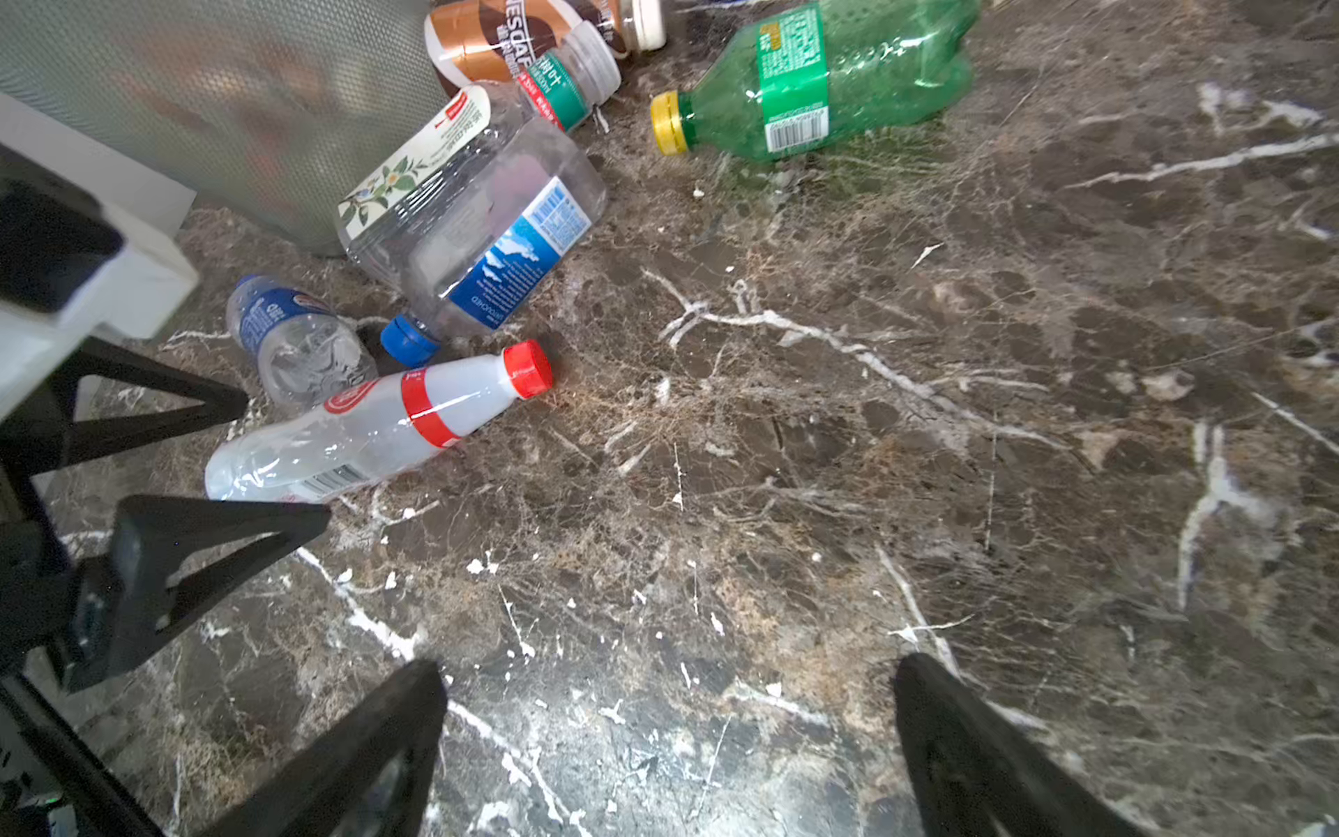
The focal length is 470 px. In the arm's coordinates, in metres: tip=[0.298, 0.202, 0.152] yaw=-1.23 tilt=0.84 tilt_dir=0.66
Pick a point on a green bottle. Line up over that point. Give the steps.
Green bottle: pixel (834, 72)
Going straight down, the gripper lands at: (762, 621)
Gap right in the picture ≈ 0.058 m
Gap up in the picture ≈ 0.233 m
Picture right, in the arm's axes = (cos(yaw), sin(yaw)) = (cos(-1.23), sin(-1.23)) = (0.334, -0.942)
Picture up, in the arm's axes = (-sin(yaw), cos(yaw)) = (0.942, 0.334)
Move = gap right * picture right + gap up * picture up = 0.058 * (0.334, -0.942) + 0.233 * (0.942, 0.334) = (0.239, 0.023) m
Target = tip + move = (0.298, 0.202) + (0.239, 0.023) = (0.537, 0.225) m
Distance to move = sqrt(0.239^2 + 0.023^2) = 0.240 m
Lined up before moving (within 0.02 m)? 0.240 >= 0.02, so no
